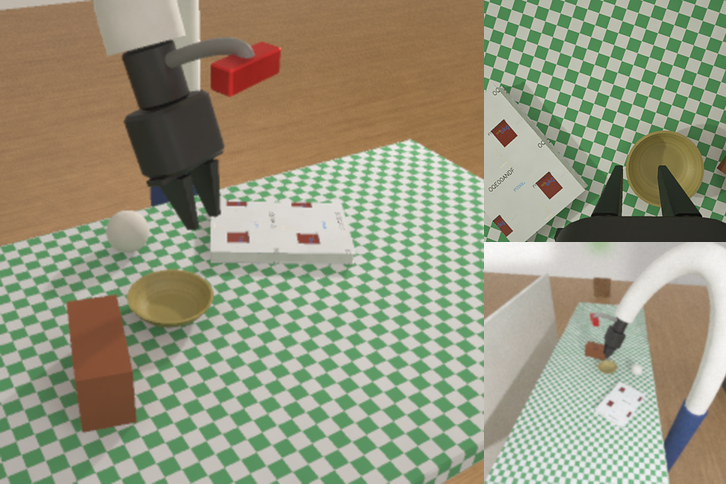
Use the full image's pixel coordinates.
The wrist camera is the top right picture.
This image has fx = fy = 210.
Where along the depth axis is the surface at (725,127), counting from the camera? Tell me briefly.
The z-distance from the camera to the surface at (725,127) is 24.3 centimetres.

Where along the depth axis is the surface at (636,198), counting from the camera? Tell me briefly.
The z-distance from the camera to the surface at (636,198) is 26.5 centimetres.

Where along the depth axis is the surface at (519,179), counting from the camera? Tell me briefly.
The z-distance from the camera to the surface at (519,179) is 27.2 centimetres.

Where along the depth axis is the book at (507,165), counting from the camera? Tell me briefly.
The z-distance from the camera to the book at (507,165) is 27.3 centimetres.

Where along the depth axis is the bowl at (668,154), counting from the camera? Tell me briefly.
The z-distance from the camera to the bowl at (668,154) is 25.2 centimetres.

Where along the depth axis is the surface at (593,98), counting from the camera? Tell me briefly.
The z-distance from the camera to the surface at (593,98) is 26.9 centimetres.

